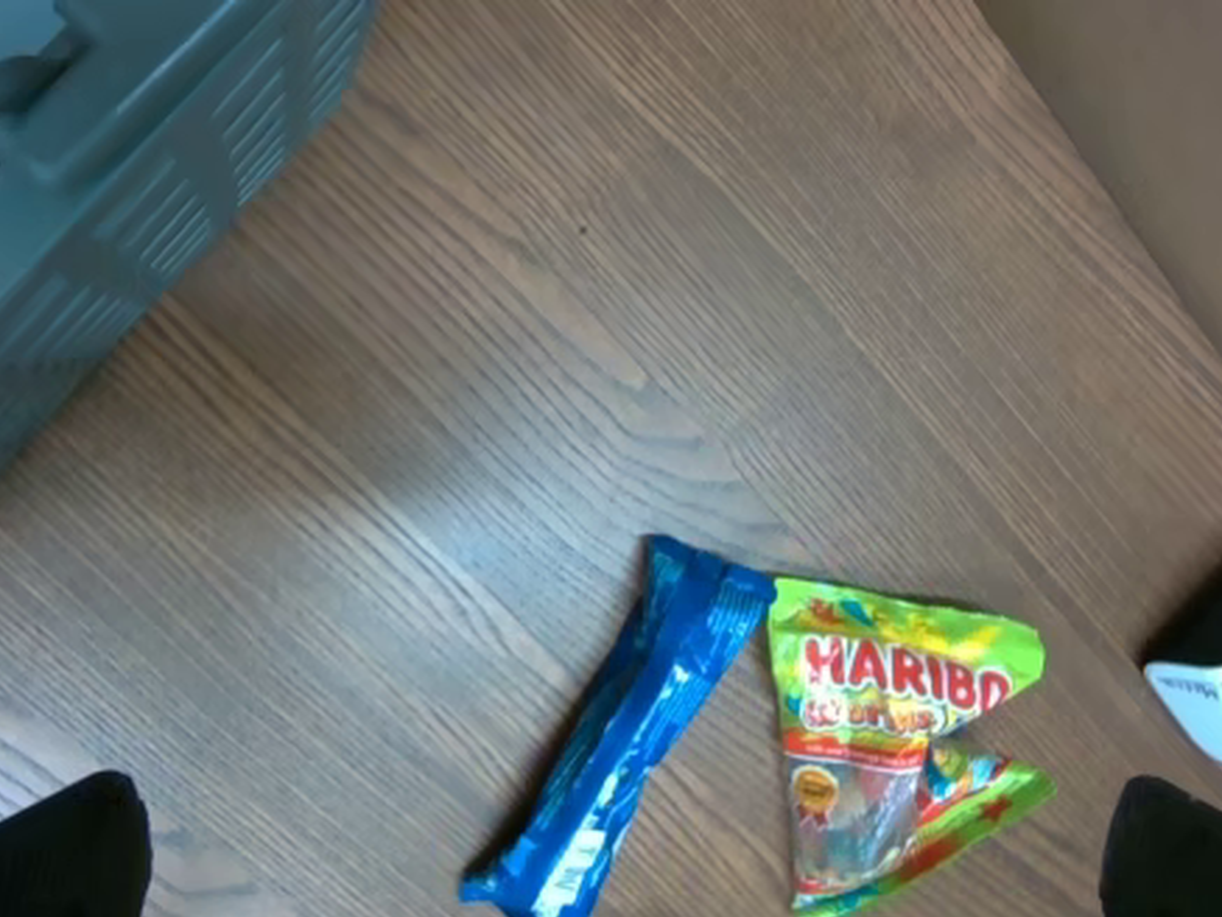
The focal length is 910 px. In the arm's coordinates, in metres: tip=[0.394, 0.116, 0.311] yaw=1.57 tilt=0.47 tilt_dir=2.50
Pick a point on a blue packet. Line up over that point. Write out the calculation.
Blue packet: pixel (706, 599)
Where the gripper would land: (396, 524)
Offset right in the picture ≈ 0.125 m
Offset up in the picture ≈ -0.029 m
Picture right, in the arm's axes = (cos(yaw), sin(yaw)) = (cos(1.57), sin(1.57)) = (0.001, 1.000)
Picture up, in the arm's axes = (-sin(yaw), cos(yaw)) = (-1.000, 0.001)
Move = offset right * picture right + offset up * picture up = 0.125 * (0.001, 1.000) + (-0.029) * (-1.000, 0.001) = (0.029, 0.125) m
Goal = tip + move = (0.394, 0.116) + (0.029, 0.125) = (0.423, 0.241) m
Distance to move = sqrt(0.029^2 + 0.125^2) = 0.128 m
Lined up to begin with (within 0.02 m)? 0.128 >= 0.02, so no
